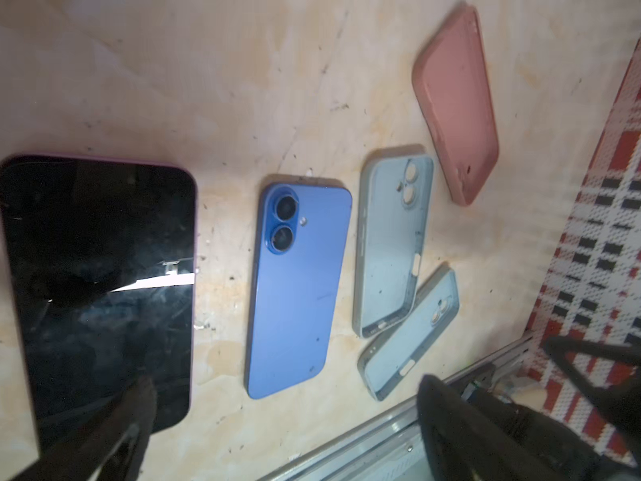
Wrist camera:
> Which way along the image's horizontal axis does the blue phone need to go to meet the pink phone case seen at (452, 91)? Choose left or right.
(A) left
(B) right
B
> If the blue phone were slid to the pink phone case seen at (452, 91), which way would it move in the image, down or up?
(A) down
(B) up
B
